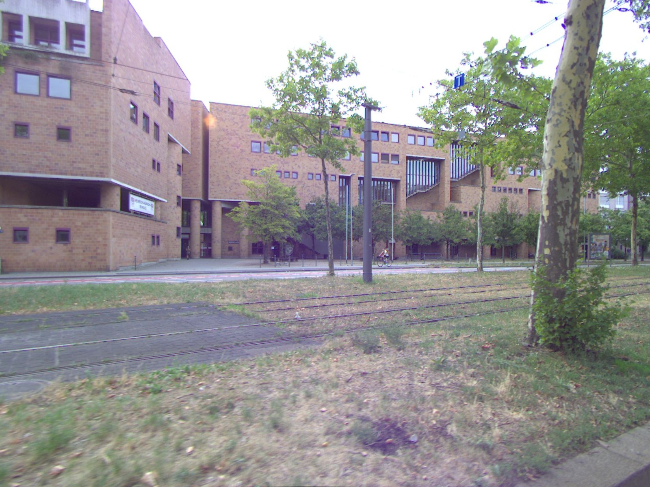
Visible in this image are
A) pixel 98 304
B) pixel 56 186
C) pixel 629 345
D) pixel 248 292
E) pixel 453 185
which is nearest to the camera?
pixel 629 345

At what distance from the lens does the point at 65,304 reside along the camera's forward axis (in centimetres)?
949

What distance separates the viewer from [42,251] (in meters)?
25.7

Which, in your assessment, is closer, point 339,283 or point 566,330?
point 566,330

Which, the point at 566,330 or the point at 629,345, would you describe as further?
the point at 629,345

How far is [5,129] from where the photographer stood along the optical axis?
25.1 m

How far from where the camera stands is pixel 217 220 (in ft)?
178

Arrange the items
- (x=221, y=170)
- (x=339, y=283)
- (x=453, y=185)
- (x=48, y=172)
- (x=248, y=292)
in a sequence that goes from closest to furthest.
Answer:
(x=248, y=292) < (x=339, y=283) < (x=48, y=172) < (x=221, y=170) < (x=453, y=185)

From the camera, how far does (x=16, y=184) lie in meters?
27.1

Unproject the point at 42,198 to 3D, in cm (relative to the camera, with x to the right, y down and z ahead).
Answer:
(-2259, -346, 3114)

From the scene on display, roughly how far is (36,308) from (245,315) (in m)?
5.14

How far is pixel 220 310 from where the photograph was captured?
28.9ft

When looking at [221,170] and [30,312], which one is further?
[221,170]

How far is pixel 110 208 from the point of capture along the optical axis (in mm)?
27652

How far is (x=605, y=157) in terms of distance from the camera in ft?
113

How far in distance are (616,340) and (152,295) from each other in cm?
1036

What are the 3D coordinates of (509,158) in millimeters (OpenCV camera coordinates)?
(13057, -5773, 28949)

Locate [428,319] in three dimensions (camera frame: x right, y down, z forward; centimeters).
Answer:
(198, 142, 775)

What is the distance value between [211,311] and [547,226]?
6592 mm

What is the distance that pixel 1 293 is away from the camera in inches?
391

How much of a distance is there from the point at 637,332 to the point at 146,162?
35.6m

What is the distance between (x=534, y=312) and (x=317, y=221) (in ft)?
139

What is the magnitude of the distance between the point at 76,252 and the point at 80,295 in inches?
752
